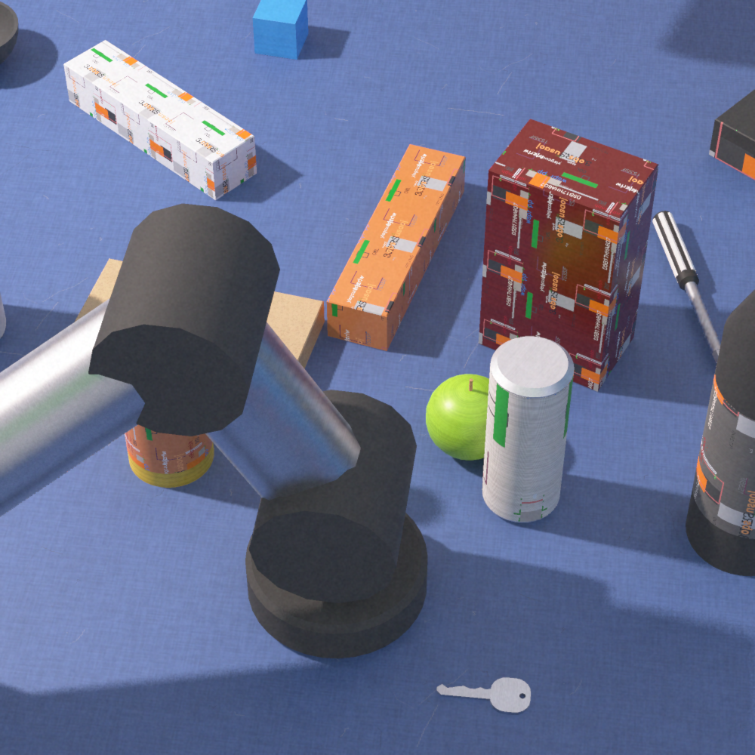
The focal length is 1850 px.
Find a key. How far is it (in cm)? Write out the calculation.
Pixel: (497, 694)
Edge pixels: (436, 689), (530, 698)
Apparent span = √((530 − 436)² + (698 − 689)²) = 94 px
Actual span ≈ 5.9 cm
Depth = focal length × actual span / apparent span = 1850 × 5.9 / 94 = 116.1 cm
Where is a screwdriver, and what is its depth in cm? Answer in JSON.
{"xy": [685, 274], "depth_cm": 139.3}
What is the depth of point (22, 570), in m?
1.224
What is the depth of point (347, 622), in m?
1.153
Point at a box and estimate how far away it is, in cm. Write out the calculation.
Pixel: (565, 247)
Edge pixels: (484, 243), (643, 266)
Apparent span = √((643 − 484)² + (266 − 243)²) = 161 px
Actual span ≈ 11.5 cm
Depth = focal length × actual span / apparent span = 1850 × 11.5 / 161 = 132.1 cm
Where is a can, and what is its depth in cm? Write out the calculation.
Pixel: (526, 428)
Edge pixels: (486, 424), (566, 434)
Apparent span = √((566 − 486)² + (434 − 424)²) = 81 px
Actual span ≈ 5.2 cm
Depth = focal length × actual span / apparent span = 1850 × 5.2 / 81 = 118.8 cm
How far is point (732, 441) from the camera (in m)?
1.138
